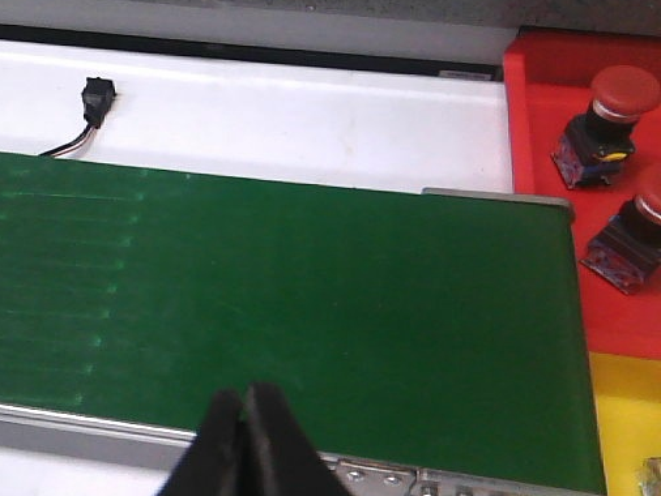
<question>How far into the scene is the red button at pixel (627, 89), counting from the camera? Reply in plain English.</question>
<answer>In this image, the depth of the red button at pixel (627, 89) is roughly 14.9 inches.</answer>
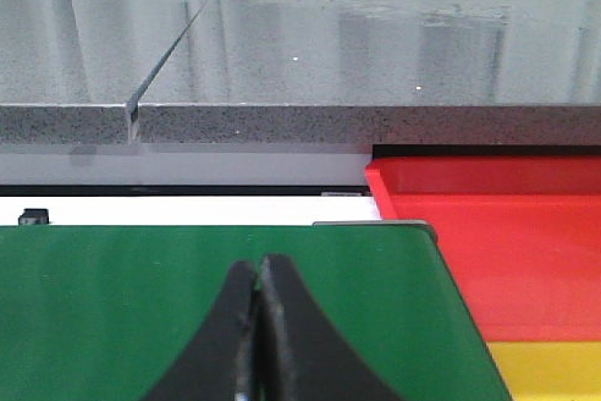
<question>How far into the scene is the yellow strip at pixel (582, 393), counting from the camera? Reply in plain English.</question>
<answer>In this image, the depth of the yellow strip at pixel (582, 393) is roughly 13.5 inches.</answer>
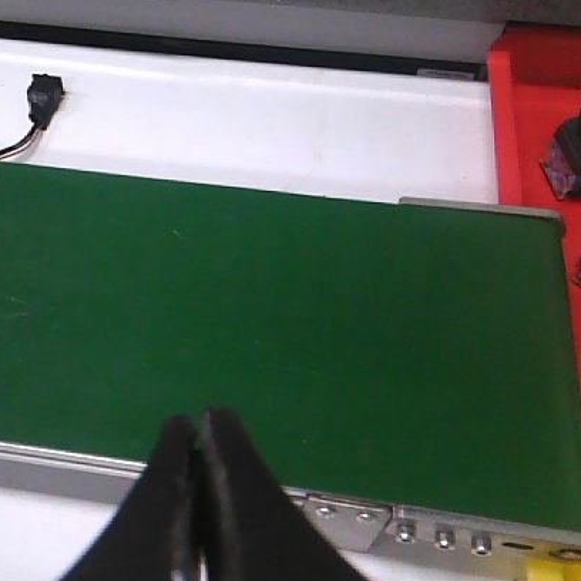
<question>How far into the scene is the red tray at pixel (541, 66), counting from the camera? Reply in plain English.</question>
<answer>In this image, the depth of the red tray at pixel (541, 66) is roughly 18.2 inches.</answer>
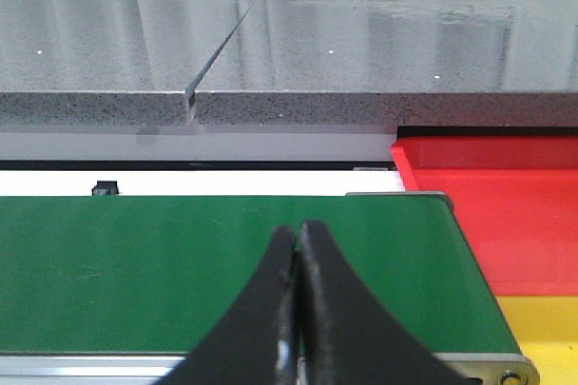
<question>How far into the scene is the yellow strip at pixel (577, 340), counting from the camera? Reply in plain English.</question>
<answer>In this image, the depth of the yellow strip at pixel (577, 340) is roughly 13.5 inches.</answer>
